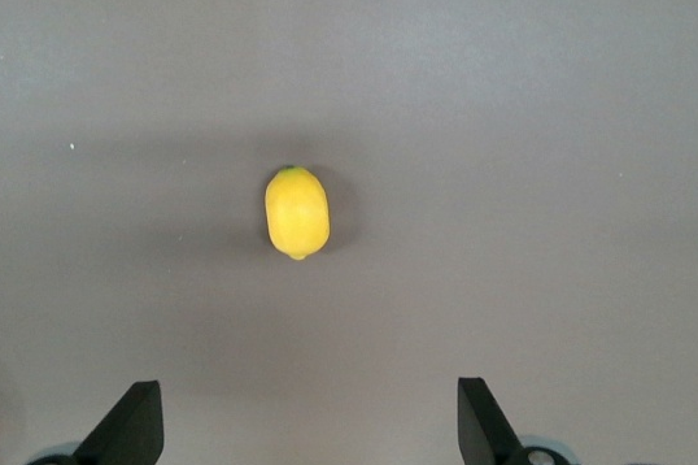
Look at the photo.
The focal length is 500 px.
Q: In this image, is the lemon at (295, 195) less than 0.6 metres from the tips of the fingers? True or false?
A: true
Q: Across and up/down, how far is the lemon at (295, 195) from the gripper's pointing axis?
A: 0.031 metres to the left, 0.032 metres up
